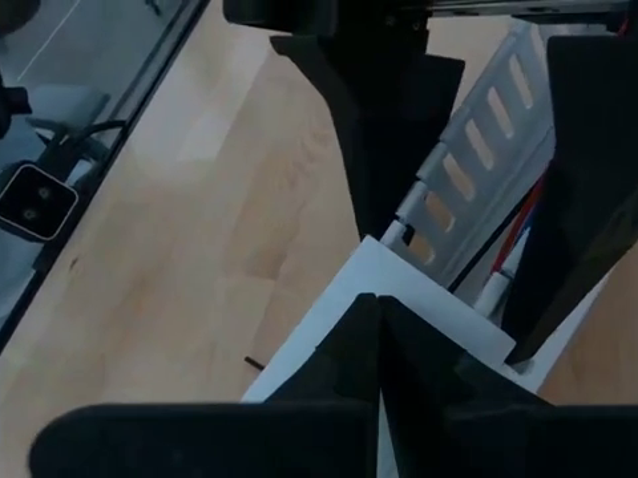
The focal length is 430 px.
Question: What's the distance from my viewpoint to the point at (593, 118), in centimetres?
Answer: 7.8 centimetres.

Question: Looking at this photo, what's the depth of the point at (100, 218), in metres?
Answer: 0.360 metres.

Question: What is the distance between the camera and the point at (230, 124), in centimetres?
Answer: 33.8 centimetres.

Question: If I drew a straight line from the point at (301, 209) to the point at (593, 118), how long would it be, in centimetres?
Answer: 18.7 centimetres.

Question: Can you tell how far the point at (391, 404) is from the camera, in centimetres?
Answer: 8.8 centimetres.

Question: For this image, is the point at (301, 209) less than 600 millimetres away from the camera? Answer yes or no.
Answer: Yes.

